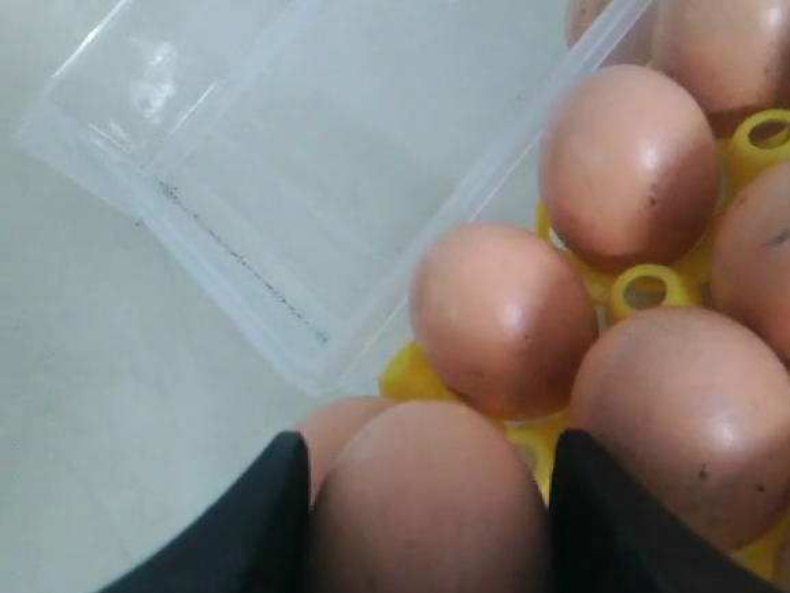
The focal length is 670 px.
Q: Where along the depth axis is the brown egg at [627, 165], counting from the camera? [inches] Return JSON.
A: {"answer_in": 6.0}
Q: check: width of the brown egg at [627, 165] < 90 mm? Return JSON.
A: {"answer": true}
